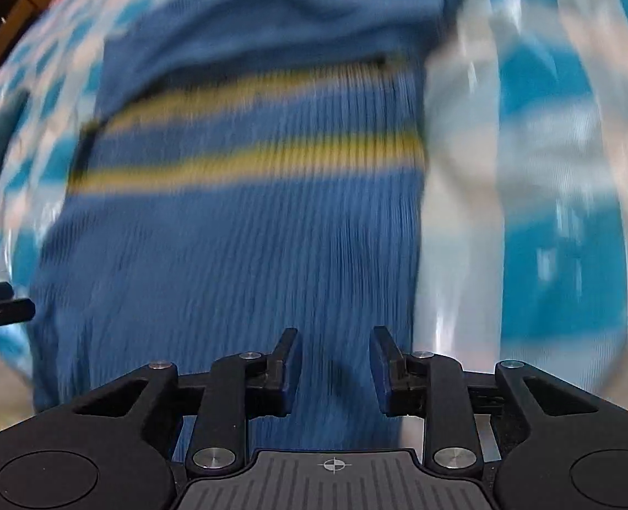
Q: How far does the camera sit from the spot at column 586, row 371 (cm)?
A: 11.9 cm.
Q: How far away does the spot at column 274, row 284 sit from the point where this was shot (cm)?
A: 21.1 cm.
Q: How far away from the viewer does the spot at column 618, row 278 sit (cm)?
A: 11.9 cm.
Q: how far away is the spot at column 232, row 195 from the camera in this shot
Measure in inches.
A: 9.7 in.
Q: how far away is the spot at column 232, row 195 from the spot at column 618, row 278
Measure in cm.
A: 20.9 cm.
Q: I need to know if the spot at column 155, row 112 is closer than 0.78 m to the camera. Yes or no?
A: Yes.
